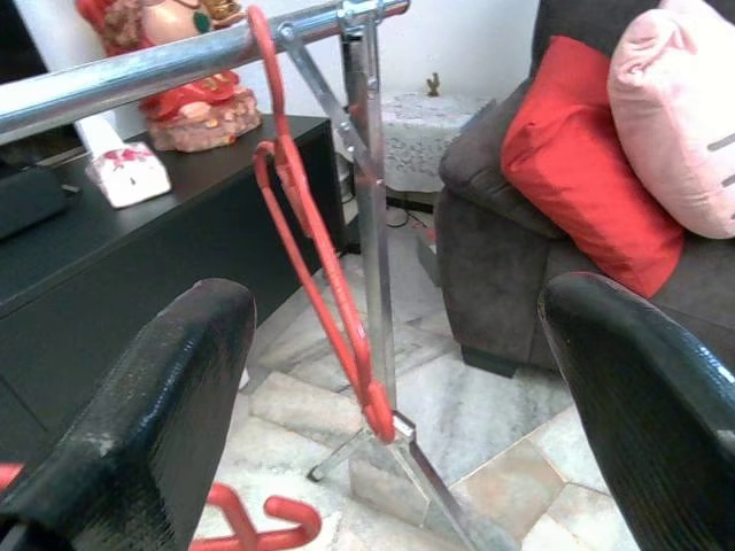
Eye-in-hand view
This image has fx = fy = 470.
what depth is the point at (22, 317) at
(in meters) That's 0.59 m.
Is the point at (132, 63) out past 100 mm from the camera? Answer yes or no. Yes.
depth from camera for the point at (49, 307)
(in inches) That's 24 in.
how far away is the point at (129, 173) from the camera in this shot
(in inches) 30 in.
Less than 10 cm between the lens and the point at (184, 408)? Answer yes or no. Yes.
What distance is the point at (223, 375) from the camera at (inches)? It's 3 in away.
